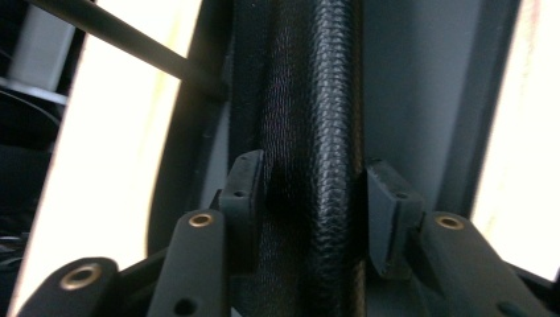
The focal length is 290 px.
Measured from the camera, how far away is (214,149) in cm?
18.6

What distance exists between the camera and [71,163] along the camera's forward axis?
0.910 ft

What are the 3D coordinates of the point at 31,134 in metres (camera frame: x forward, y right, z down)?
(1.279, -1.118, -0.108)

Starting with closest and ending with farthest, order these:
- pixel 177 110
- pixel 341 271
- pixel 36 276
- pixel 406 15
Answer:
pixel 341 271 < pixel 406 15 < pixel 177 110 < pixel 36 276

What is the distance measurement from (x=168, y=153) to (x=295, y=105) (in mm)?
95

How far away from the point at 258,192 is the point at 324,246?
0.026 metres

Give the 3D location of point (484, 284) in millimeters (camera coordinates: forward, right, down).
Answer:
(51, 37, 23)

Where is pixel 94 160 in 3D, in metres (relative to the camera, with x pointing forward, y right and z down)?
(0.259, -0.168, 0.002)

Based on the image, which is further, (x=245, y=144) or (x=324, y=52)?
(x=245, y=144)

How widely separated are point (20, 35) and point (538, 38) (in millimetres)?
1451

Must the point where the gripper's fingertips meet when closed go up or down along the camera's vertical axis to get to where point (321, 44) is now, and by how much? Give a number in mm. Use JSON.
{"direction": "up", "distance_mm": 45}

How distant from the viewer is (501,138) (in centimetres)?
11.5

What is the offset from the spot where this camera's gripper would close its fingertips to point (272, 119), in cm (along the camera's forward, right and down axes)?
(0.3, -1.3, -2.2)

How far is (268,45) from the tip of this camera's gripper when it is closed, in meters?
0.061

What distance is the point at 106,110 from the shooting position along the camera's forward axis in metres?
0.262

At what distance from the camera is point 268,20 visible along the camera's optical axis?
0.434ft

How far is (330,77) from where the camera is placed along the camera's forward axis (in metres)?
0.094

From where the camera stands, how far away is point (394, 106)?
0.450 ft

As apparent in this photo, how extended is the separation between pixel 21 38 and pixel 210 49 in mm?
1300

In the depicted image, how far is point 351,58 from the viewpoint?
9.5 centimetres

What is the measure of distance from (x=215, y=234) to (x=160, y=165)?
0.111 m

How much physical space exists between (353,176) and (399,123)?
0.198 ft

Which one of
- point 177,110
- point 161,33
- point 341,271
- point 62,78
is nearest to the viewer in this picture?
point 341,271

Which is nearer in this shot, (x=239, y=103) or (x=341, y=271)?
(x=341, y=271)

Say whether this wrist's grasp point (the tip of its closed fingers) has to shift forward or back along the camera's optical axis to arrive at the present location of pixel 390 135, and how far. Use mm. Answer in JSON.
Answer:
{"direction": "forward", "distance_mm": 24}

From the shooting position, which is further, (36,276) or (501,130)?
(36,276)

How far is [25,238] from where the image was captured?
126.1cm
